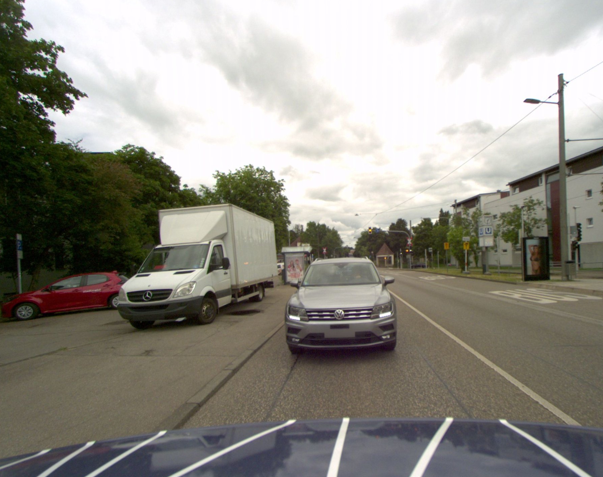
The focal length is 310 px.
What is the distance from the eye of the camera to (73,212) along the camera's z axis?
1507cm

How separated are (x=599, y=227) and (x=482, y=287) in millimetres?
20414

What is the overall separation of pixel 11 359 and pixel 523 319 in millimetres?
11522

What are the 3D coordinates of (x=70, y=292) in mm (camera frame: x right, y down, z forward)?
(-8049, 1981, 12138)

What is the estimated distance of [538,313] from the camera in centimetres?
805

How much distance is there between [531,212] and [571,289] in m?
28.3

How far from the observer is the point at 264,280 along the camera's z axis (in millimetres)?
12406

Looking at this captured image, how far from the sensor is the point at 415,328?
22.8 ft

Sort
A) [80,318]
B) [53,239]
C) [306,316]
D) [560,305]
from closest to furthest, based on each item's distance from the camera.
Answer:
[306,316], [560,305], [80,318], [53,239]

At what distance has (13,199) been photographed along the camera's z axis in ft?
53.1

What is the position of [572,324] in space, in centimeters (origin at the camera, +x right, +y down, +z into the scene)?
(666, 207, 643)

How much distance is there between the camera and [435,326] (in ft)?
22.8

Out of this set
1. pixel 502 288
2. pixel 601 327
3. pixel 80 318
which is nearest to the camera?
pixel 601 327

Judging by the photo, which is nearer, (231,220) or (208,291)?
(208,291)

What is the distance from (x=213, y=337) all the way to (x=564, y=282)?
52.8 feet

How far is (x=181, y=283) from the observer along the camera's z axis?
776 centimetres

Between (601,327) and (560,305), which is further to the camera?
(560,305)

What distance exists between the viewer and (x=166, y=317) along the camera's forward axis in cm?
736

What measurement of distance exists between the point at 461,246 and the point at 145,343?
2440cm

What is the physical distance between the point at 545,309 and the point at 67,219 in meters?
19.3

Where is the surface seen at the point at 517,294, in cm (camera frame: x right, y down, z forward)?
(938, 237, 1183)

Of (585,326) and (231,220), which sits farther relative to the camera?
(231,220)

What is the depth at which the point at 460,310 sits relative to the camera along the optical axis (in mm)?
8887
